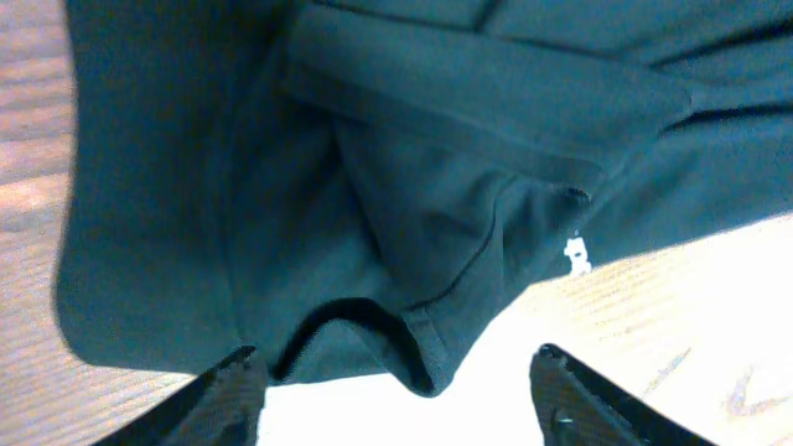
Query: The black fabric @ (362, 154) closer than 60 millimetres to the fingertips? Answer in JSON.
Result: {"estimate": false}
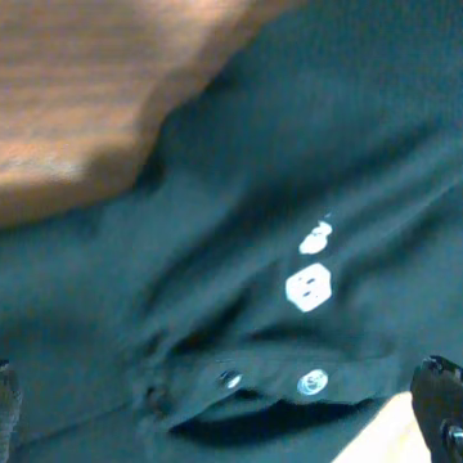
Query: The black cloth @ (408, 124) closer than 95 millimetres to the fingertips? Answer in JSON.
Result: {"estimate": false}
